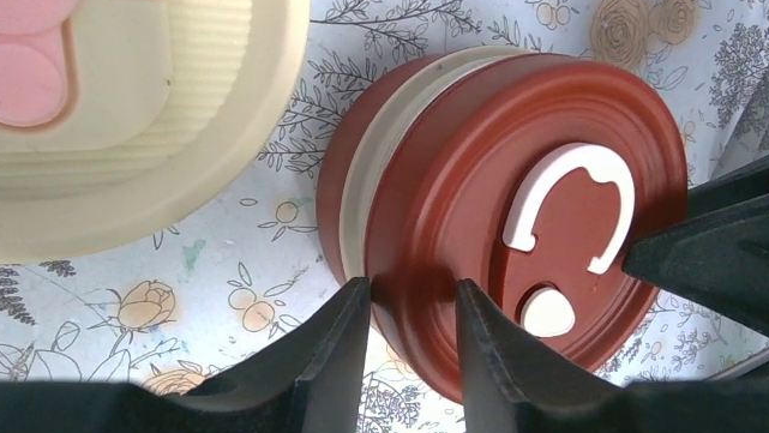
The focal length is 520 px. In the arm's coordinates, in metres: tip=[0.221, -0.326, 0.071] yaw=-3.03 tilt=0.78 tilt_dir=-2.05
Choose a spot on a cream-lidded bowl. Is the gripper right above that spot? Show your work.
Cream-lidded bowl: pixel (91, 88)
Spot straight below the gripper: (413, 288)
Gap right in the image: about -0.073 m
Gap up in the image: about 0.056 m
Image right, in the arm's axes = (cos(yaw), sin(yaw)) = (cos(-3.03), sin(-3.03)) = (-0.994, -0.111)
Image up, in the arm's axes = (-sin(yaw), cos(yaw)) = (0.111, -0.994)
Move = gap right * image right + gap up * image up = -0.073 * (-0.994, -0.111) + 0.056 * (0.111, -0.994) = (0.079, -0.048) m
Goal = tip + move = (0.221, -0.326) + (0.079, -0.048) = (0.300, -0.374) m
Length of the move = sqrt(0.079^2 + (-0.048)^2) = 0.092 m
Lined up (within 0.02 m)? 0.092 >= 0.02, so no
